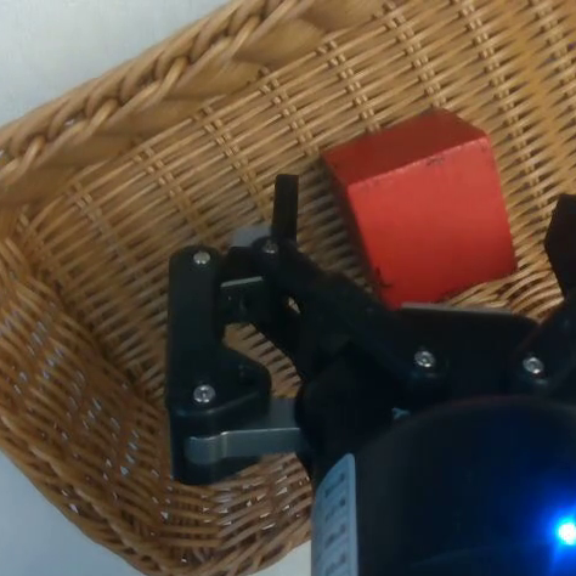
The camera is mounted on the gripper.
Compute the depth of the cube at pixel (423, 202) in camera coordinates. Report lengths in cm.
24 cm
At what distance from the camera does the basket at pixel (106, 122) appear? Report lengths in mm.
222 mm
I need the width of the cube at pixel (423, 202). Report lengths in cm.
5 cm
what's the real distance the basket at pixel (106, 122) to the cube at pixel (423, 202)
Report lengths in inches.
4 in
